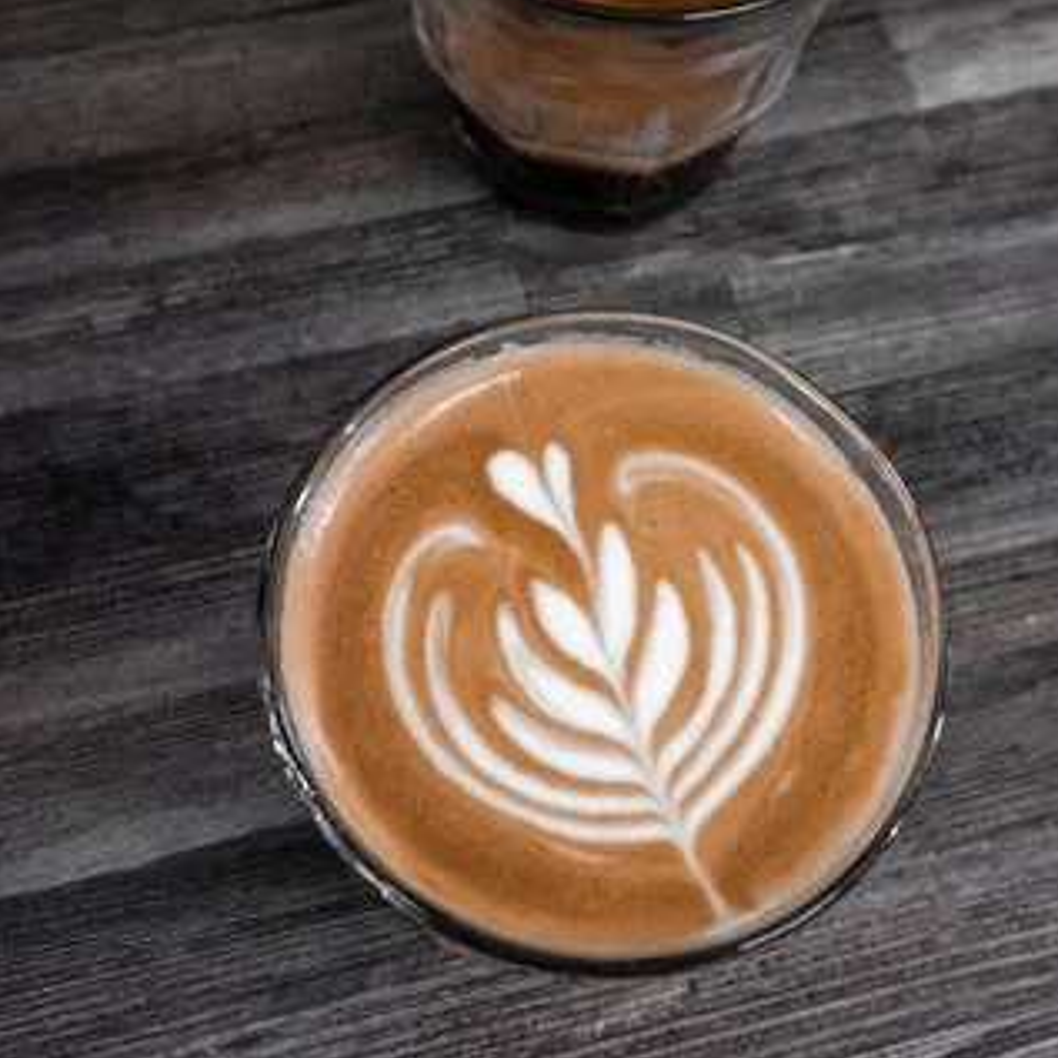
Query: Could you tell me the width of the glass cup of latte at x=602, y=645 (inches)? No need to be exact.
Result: Just about 3 in.
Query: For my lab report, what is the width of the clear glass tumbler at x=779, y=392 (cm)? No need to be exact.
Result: 9 cm wide.
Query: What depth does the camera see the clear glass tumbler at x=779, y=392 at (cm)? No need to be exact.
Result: The depth is 39 cm.
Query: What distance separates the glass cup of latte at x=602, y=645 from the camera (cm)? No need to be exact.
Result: 38 cm, roughly.
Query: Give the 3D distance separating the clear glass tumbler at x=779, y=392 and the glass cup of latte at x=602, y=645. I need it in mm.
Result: About 42 mm.
